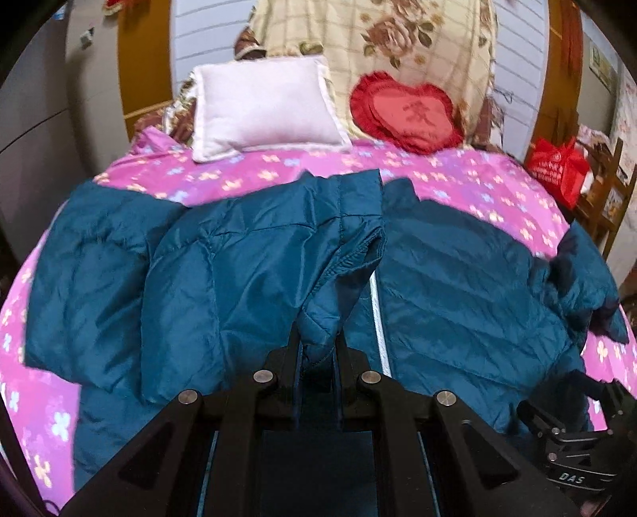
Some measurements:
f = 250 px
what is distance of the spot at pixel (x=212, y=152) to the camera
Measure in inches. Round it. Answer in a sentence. From where the picture was taken, the spot at pixel (x=212, y=152) is about 20 in away.
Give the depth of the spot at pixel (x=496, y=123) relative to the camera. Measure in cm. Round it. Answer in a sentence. The depth of the spot at pixel (x=496, y=123) is 77 cm.
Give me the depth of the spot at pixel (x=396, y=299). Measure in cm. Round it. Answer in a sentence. The spot at pixel (x=396, y=299) appears at a camera distance of 23 cm.
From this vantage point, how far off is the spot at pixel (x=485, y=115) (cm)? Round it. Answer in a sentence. From the lens, the spot at pixel (x=485, y=115) is about 63 cm away.
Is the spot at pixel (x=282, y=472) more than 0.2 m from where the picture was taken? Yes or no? No.
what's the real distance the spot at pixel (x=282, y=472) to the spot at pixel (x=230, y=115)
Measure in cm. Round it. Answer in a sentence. A straight line from the spot at pixel (x=282, y=472) to the spot at pixel (x=230, y=115) would be 68 cm long.
